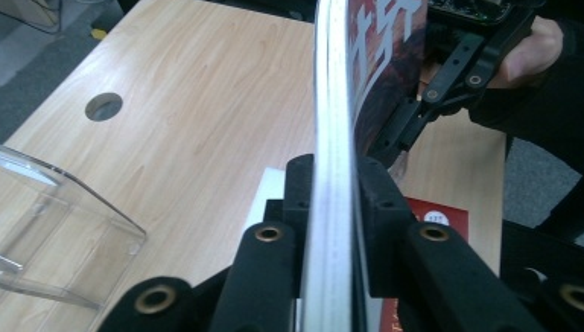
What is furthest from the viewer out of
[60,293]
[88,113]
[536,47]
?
[88,113]

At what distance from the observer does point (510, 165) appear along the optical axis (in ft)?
3.386

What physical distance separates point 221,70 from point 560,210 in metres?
0.558

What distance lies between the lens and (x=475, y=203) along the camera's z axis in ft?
1.201

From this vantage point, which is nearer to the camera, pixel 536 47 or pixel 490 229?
pixel 536 47

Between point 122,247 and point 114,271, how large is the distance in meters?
0.025

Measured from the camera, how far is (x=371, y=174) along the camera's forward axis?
0.292 ft

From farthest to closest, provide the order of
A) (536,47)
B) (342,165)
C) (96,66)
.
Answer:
(96,66) > (536,47) > (342,165)

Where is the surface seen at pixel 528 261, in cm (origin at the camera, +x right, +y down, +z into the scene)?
(33.3, 13.4, 45.6)

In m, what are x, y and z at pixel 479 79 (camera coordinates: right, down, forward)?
(0.095, -0.044, 0.165)

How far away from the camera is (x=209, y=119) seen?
434 mm

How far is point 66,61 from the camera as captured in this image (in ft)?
4.481

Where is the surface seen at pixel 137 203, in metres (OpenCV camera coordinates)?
(-0.176, 0.042, 0.378)

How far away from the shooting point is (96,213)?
37.1 centimetres

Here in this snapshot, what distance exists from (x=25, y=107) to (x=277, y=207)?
5.094ft

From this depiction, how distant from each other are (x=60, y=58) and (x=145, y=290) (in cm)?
168.0

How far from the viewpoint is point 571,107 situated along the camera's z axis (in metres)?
0.248

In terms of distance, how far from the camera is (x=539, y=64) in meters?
0.213

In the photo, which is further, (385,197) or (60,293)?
(60,293)

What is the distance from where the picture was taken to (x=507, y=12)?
0.175 m

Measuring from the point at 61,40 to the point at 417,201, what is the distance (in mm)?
1678

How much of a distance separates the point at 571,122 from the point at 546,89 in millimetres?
44

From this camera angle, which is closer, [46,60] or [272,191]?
[272,191]
